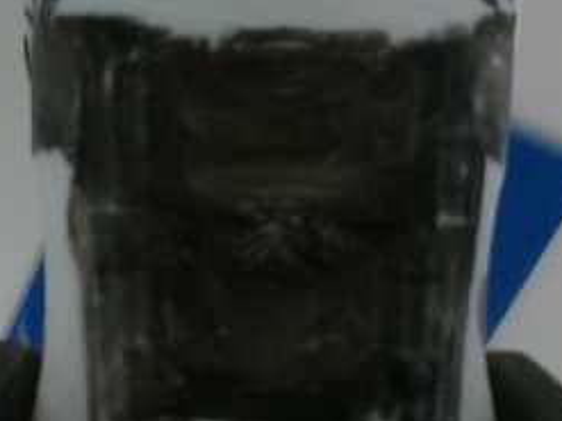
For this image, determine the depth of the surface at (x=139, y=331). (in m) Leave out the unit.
0.095

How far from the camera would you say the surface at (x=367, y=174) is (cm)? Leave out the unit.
9.7

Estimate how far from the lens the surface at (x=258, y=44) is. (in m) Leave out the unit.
0.095

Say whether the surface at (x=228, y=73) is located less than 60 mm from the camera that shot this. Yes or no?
no

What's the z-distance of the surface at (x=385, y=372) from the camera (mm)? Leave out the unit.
97

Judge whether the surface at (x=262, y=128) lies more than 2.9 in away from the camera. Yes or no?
yes

